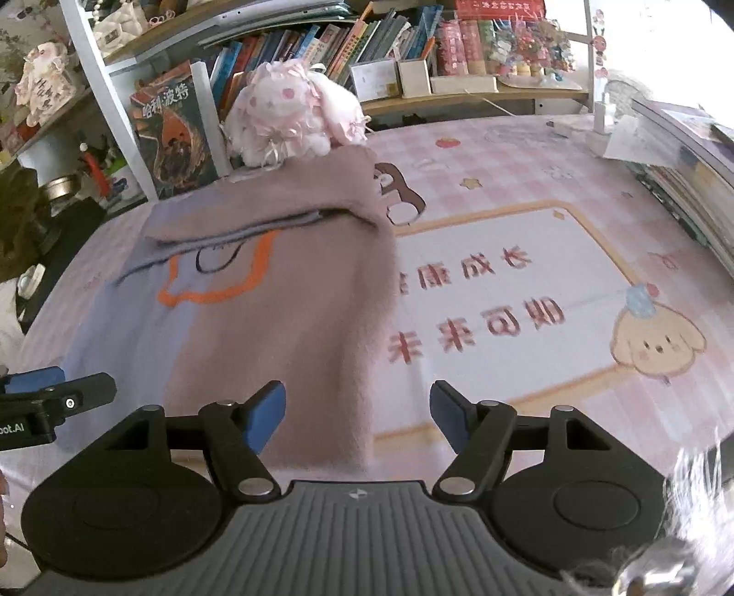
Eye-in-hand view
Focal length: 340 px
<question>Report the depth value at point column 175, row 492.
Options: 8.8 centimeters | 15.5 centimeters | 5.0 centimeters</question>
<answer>5.0 centimeters</answer>
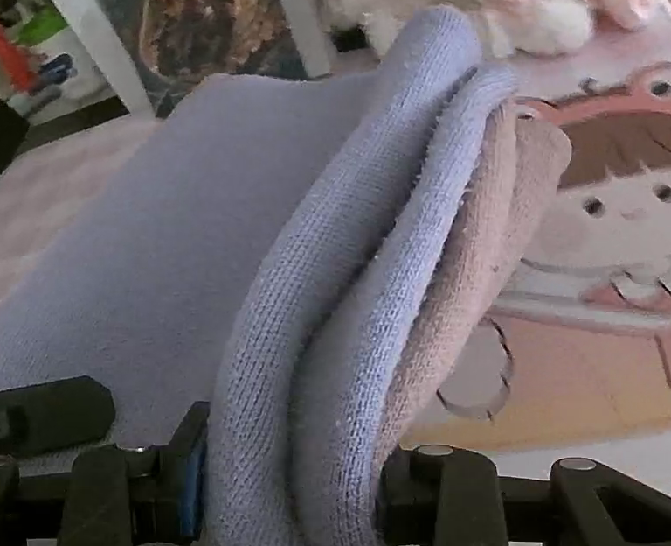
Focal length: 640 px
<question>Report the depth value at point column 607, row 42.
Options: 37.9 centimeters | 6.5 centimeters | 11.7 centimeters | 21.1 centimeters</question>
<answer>37.9 centimeters</answer>
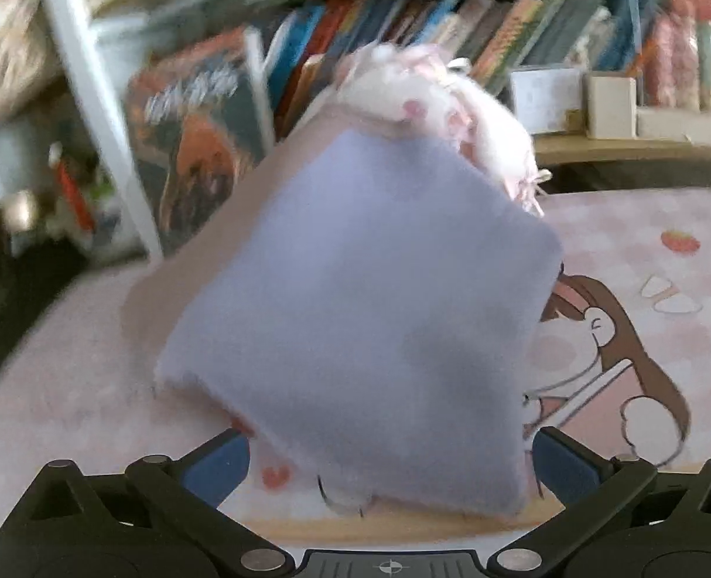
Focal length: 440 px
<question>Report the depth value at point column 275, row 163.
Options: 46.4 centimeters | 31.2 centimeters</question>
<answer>31.2 centimeters</answer>
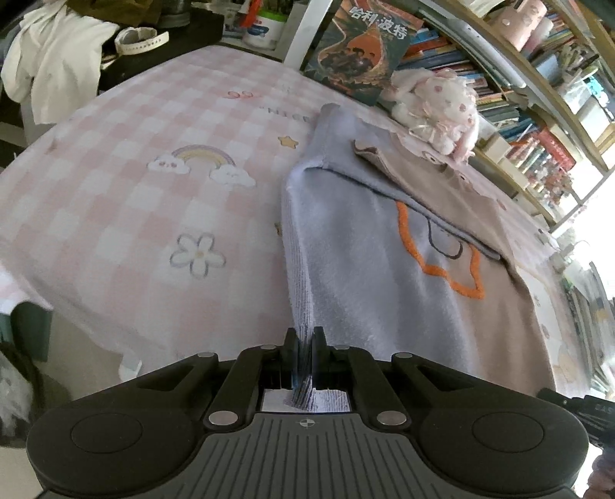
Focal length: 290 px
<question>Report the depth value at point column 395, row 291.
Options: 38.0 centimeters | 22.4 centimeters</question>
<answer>22.4 centimeters</answer>
